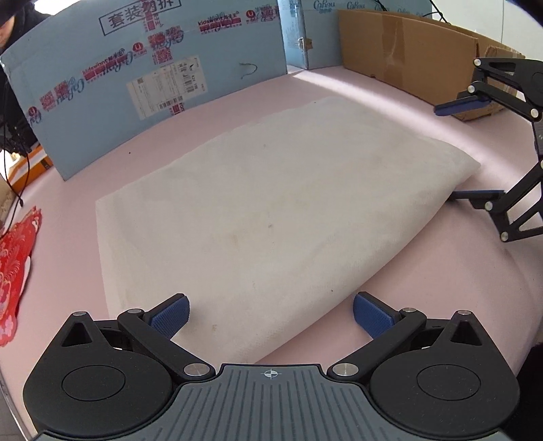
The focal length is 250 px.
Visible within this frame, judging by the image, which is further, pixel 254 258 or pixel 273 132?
pixel 273 132

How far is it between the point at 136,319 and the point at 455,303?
0.584 feet

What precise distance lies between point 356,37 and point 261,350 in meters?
0.526

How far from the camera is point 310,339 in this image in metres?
0.136

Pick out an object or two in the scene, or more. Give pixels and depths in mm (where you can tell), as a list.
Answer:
- brown cardboard box (407, 51): 284 mm
- blue printed board (152, 81): 323 mm
- red patterned bag (13, 257)
- white cloth shopping bag (271, 217): 200 mm

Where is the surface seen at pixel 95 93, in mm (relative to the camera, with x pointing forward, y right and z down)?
(279, -277, -220)

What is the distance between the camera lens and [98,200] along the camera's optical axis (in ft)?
0.865

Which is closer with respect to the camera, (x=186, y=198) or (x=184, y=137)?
(x=186, y=198)

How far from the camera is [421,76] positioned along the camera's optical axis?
0.971ft

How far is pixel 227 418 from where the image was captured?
4.2cm

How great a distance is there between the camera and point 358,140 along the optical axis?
0.258 metres

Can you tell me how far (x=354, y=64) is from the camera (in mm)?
416

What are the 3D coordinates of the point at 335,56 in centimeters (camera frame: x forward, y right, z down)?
(44.9, 13.8, -39.3)

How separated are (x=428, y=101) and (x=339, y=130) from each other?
201 millimetres

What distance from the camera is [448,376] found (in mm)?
47

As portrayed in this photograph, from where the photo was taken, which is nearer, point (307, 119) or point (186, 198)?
point (186, 198)

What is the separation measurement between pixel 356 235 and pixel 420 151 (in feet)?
0.494

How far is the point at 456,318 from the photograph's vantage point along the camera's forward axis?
0.075 meters
